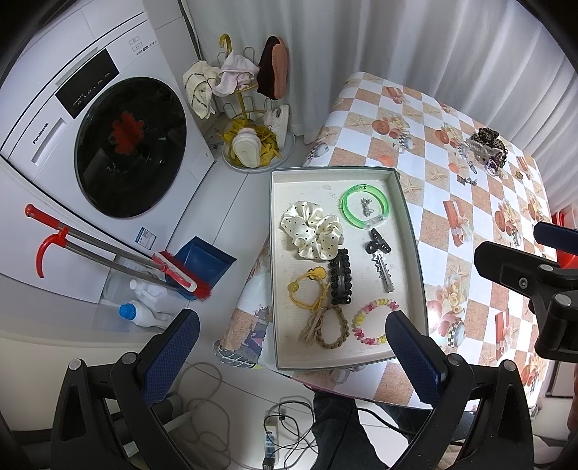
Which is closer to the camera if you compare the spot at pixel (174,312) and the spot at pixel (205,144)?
Should be the spot at pixel (174,312).
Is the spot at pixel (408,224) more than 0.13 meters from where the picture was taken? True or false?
True
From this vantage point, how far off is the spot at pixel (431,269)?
I'd say 0.315 meters.
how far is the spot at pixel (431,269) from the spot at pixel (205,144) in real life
The distance is about 1.041 meters.
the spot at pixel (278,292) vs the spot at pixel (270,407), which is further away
The spot at pixel (270,407).
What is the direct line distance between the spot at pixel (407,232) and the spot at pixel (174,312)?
The distance is about 0.880 meters.
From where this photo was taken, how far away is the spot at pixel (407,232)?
0.314 meters.
